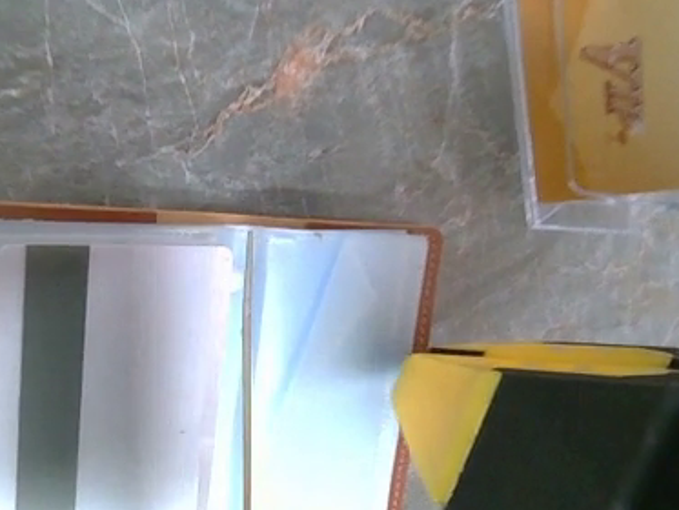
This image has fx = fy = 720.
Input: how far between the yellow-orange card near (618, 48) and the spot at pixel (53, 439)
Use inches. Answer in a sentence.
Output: The actual distance between the yellow-orange card near (618, 48) and the spot at pixel (53, 439) is close to 7.7 inches.
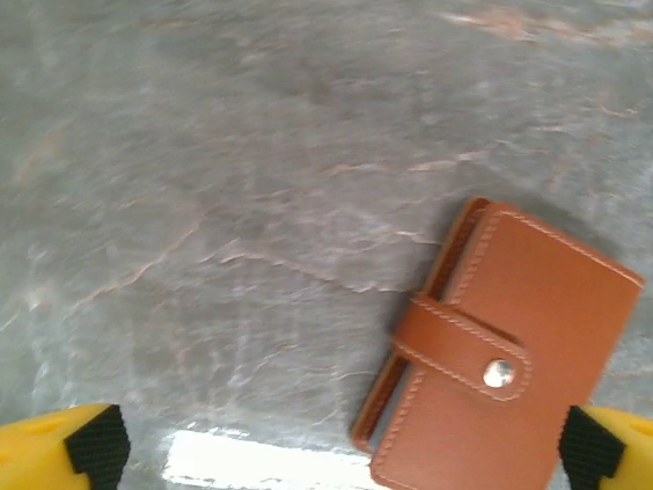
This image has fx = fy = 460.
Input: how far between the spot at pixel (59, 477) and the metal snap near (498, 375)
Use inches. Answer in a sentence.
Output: The actual distance between the spot at pixel (59, 477) and the metal snap near (498, 375) is close to 5.0 inches.
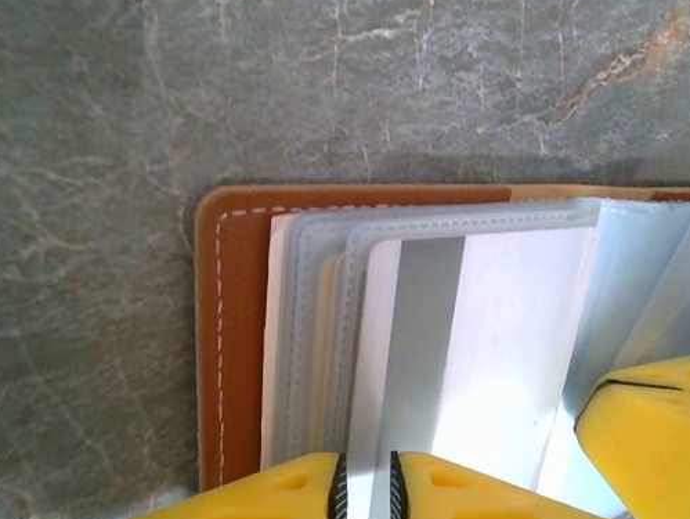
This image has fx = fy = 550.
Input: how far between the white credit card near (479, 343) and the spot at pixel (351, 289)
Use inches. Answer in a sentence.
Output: The actual distance between the white credit card near (479, 343) and the spot at pixel (351, 289) is close to 1.2 inches.
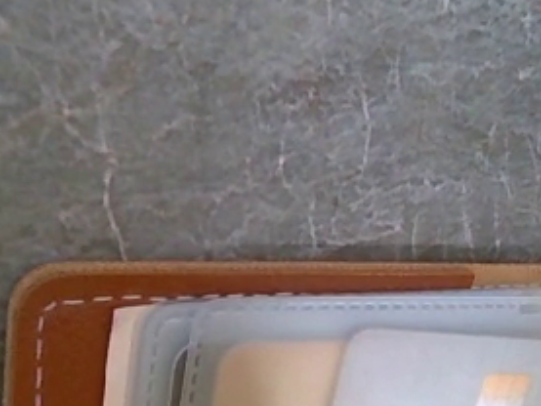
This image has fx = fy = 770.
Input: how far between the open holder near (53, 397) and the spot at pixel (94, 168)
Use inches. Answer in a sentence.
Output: The actual distance between the open holder near (53, 397) and the spot at pixel (94, 168) is close to 0.9 inches.
